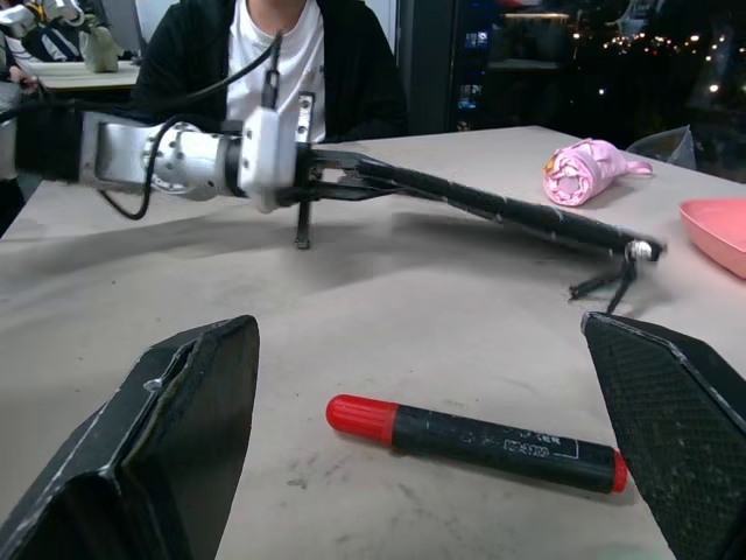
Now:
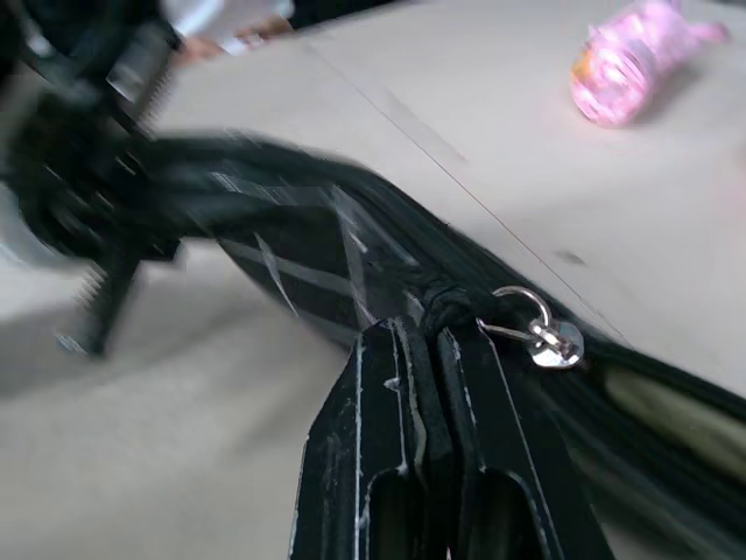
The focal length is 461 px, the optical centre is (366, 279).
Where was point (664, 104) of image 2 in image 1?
[608, 201]
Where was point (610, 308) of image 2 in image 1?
[566, 291]
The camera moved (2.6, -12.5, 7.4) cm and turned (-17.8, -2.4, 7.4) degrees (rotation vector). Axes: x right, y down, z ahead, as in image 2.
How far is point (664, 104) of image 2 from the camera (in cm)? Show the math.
In image 1: (608, 201)
Lens distortion: small
Without the rotation = (608, 201) rotated by (17.8, 2.4, -7.4) degrees = (641, -3)
Disparity in y = -3 − 104 = -107 px
Pixels from centre = -3 − 279 = -282 px
Depth = (focal length × move down − pixels from centre × move ahead) / disparity = (461 × (-12.5) − (-282) × 7.4) / (-107) = (-5762.5 − (-2086.8)) / (-107) = -3675.7 / (-107) = 34.4 cm
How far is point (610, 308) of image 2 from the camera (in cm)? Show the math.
In image 1: (566, 291)
Lens distortion: small
Without the rotation = (566, 291) rotated by (17.8, 2.4, -7.4) degrees = (591, 113)
Disparity in y = 113 − 308 = -195 px
Pixels from centre = 113 − 279 = -166 px
Depth = (focal length × move down − pixels from centre × move ahead) / disparity = (461 × (-12.5) − (-166) × 7.4) / (-195) = (-5762.5 − (-1228.4)) / (-195) = -4534.1 / (-195) = 23.3 cm
